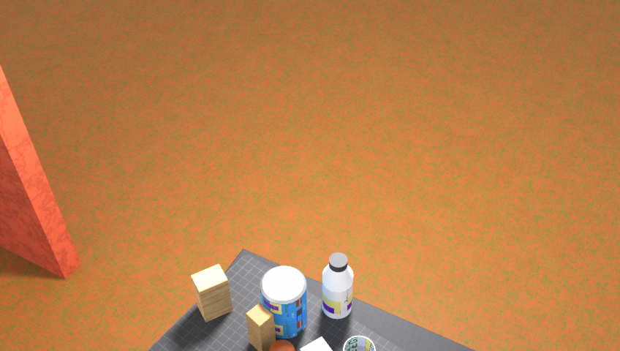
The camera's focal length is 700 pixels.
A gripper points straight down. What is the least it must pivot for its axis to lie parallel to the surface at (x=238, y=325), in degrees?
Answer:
90°
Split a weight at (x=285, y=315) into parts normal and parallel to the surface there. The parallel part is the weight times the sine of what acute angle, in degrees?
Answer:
90°
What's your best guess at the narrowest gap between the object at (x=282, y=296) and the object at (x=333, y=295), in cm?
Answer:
3.0 cm
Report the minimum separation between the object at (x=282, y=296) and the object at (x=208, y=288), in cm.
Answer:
5.7 cm
